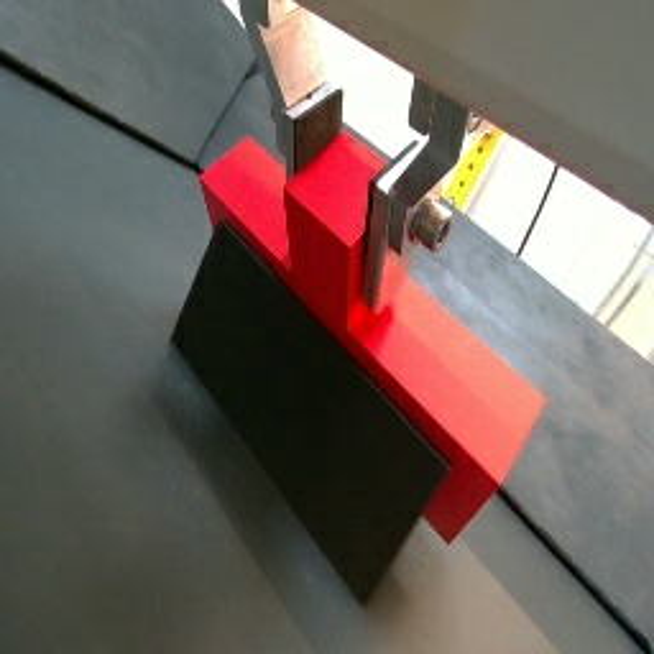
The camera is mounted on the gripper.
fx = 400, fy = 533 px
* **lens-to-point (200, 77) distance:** 19.9 inches
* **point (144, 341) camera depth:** 6.7 inches
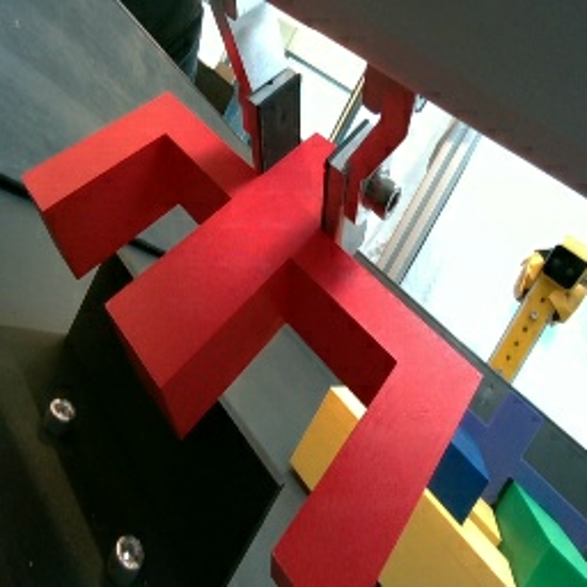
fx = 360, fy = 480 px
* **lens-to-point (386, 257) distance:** 25.0 inches
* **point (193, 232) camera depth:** 4.9 inches
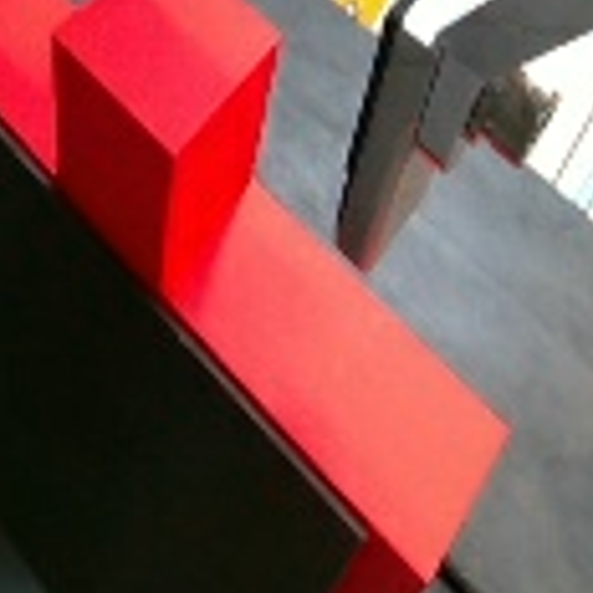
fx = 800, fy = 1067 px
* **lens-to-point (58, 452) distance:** 6.2 inches
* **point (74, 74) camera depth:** 5.4 inches
